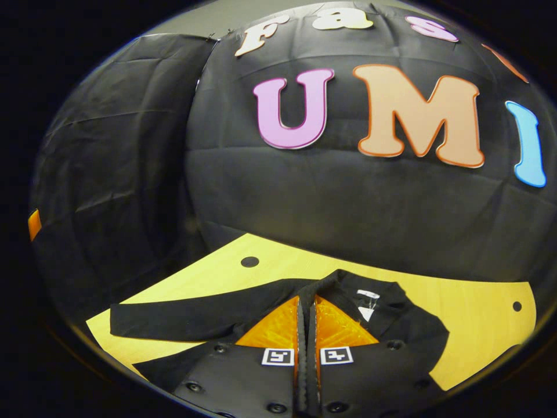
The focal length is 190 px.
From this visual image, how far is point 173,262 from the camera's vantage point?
94.4cm

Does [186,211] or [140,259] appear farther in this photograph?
[186,211]

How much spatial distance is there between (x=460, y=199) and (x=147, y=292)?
0.880 metres

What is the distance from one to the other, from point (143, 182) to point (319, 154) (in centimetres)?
79.2

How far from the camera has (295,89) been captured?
506 mm

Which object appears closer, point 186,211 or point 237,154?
point 237,154

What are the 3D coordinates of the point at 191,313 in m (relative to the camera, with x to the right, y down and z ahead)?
(-0.190, 0.233, 0.307)

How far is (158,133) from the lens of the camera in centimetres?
72.0

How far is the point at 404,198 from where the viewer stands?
43.9 cm

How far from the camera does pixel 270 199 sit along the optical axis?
684mm

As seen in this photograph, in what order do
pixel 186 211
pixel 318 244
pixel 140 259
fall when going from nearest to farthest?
pixel 318 244
pixel 140 259
pixel 186 211

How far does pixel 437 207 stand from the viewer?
0.385 meters

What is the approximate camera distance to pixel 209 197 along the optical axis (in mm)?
874

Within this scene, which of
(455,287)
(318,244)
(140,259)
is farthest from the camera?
(140,259)

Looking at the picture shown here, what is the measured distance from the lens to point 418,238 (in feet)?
1.437

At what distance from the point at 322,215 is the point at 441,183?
0.382 metres

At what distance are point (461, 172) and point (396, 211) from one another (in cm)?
23.8

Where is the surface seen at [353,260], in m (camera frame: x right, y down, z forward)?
(0.250, 0.194, 0.582)

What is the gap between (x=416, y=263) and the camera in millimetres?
455

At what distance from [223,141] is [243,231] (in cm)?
43.8

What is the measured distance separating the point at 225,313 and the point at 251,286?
0.382 ft

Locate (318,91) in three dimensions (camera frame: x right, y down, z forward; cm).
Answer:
(10.5, -40.9, 46.9)

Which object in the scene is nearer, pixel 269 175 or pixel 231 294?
pixel 231 294
